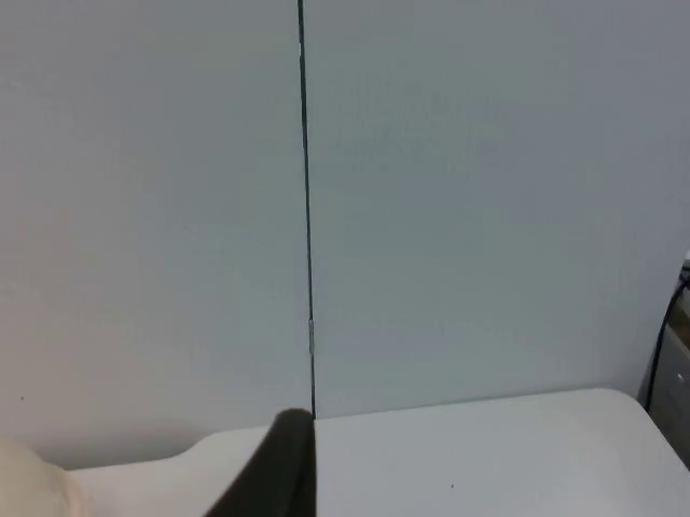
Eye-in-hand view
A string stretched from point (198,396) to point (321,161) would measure 30.0cm.
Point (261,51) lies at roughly 50.4cm from the camera.
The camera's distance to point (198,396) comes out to 70.3cm.
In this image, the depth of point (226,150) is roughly 54.5cm.
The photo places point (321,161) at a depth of 56.5cm.
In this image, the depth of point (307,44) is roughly 50.6cm.
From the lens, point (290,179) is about 57.0cm away.
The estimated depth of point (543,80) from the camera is 55.8cm.
